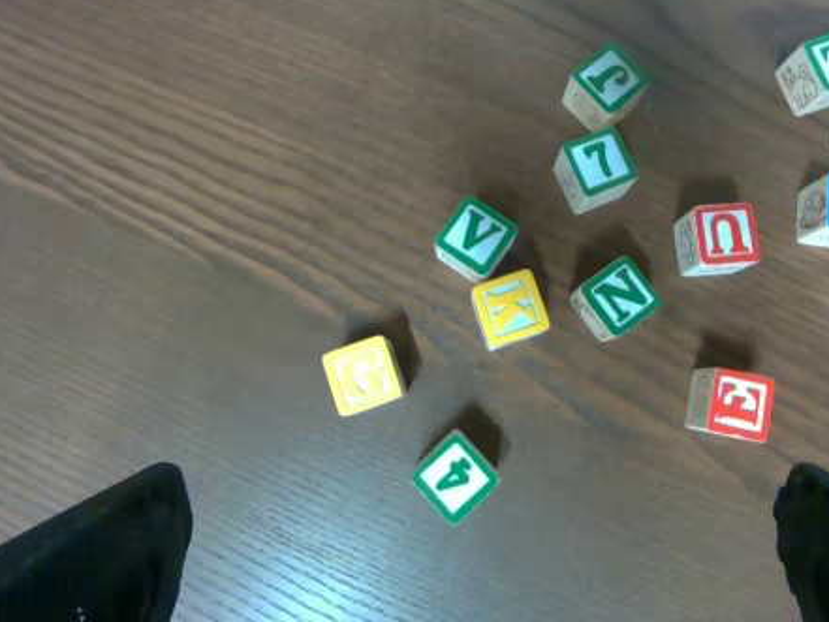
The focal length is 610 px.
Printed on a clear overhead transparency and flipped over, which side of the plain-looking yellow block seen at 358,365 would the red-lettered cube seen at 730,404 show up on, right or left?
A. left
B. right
A.
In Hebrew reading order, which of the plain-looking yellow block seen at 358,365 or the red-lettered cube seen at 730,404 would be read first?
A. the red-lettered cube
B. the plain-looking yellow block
A.
